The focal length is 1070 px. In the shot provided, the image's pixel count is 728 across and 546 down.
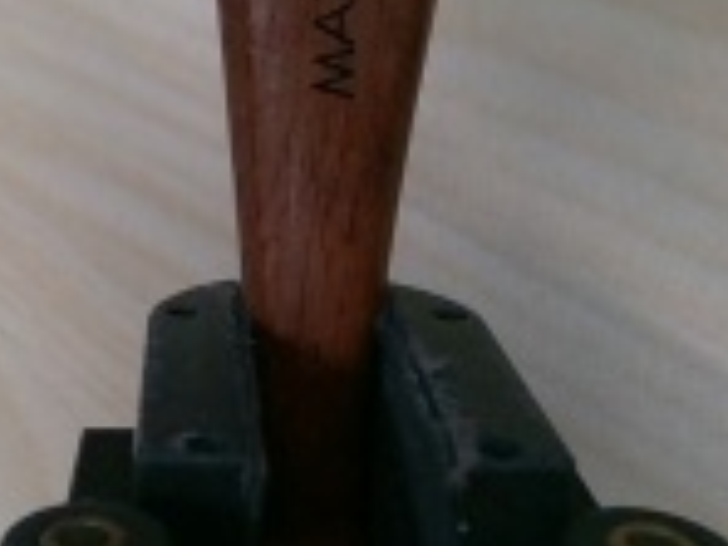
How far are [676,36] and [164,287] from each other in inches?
3.23

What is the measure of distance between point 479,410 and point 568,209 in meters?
0.083

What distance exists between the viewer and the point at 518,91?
160mm

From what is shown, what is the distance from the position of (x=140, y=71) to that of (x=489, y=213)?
2.18 inches

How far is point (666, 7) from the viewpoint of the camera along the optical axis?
0.163 metres

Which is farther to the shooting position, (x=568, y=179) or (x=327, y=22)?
(x=568, y=179)

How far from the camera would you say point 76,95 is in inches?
6.18

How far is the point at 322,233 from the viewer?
0.084 metres

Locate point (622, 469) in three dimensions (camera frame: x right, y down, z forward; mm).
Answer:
(34, 27, 151)

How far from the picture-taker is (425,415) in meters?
0.080

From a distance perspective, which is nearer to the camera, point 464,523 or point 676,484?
point 464,523

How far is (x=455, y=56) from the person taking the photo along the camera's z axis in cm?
16.1

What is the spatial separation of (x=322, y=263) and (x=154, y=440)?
0.78 inches

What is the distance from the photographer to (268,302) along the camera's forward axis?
0.282ft

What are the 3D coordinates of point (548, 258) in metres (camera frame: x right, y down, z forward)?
(0.025, -0.002, 0.156)

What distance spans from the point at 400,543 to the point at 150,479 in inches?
0.88

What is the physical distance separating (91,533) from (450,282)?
0.092m

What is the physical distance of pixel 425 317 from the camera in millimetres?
92

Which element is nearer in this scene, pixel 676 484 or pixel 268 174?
pixel 268 174

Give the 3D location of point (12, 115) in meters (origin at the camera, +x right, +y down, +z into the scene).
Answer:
(-0.053, -0.024, 0.156)

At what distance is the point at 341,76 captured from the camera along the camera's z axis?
79 mm
